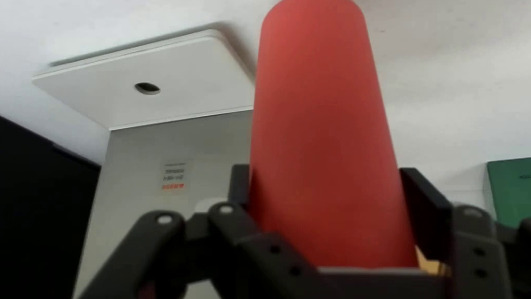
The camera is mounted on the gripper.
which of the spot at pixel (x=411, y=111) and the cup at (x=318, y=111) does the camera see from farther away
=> The spot at pixel (x=411, y=111)
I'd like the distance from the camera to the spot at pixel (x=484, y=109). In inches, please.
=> Approximately 14.2 inches
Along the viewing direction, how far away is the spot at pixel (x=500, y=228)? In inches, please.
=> Approximately 4.9 inches
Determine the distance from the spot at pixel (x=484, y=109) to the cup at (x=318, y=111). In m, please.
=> Approximately 0.274 metres
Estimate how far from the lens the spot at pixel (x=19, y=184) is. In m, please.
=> Approximately 0.435 metres
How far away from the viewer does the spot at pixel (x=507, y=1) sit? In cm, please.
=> Approximately 23.9 centimetres
